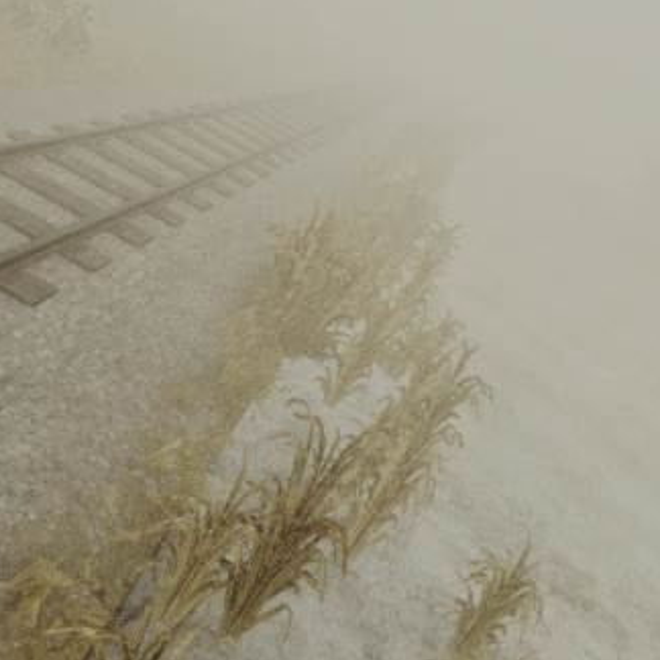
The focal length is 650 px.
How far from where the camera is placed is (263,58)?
24378mm

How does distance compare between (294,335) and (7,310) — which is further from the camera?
(294,335)

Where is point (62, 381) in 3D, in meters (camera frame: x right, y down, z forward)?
(-2.22, 0.39, 5.92)

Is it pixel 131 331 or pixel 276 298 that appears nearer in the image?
pixel 131 331

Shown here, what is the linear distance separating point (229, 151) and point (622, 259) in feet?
82.6

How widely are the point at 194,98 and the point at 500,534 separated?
38.7 feet

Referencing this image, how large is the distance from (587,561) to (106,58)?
1372 cm

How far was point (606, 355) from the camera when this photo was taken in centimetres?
1690

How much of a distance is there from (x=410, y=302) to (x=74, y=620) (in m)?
7.15

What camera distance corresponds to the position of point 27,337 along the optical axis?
19.6ft

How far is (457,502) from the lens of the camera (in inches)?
327

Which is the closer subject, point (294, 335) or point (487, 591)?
point (487, 591)

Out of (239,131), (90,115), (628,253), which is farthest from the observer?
(628,253)

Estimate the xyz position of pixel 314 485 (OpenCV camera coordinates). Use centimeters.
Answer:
(-7, 105, 475)

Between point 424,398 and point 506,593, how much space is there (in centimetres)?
283

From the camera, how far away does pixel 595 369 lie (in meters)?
15.5

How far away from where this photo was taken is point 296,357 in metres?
9.10

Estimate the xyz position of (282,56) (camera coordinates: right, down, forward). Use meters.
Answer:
(-2.24, -13.38, 30.69)

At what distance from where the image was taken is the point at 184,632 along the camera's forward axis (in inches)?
210

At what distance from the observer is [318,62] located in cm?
3490

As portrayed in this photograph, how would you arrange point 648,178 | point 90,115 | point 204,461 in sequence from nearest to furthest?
point 204,461
point 90,115
point 648,178

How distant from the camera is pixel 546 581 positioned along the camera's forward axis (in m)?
7.84
